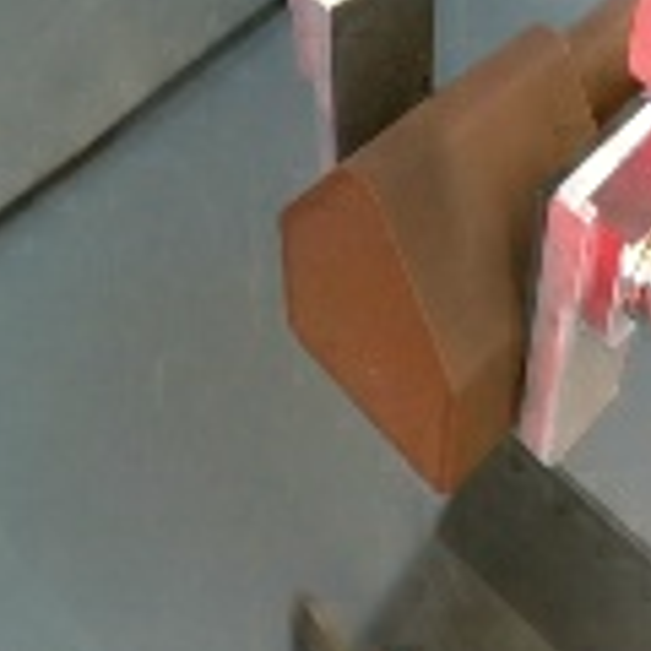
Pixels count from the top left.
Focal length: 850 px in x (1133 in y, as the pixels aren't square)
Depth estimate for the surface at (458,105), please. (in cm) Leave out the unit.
13.3
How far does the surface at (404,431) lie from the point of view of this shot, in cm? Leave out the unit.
13.5
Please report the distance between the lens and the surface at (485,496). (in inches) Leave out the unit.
11.5
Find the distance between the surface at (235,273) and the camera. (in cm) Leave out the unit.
37.0
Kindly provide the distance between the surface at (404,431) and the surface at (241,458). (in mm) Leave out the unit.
195
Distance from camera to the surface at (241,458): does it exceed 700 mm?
no
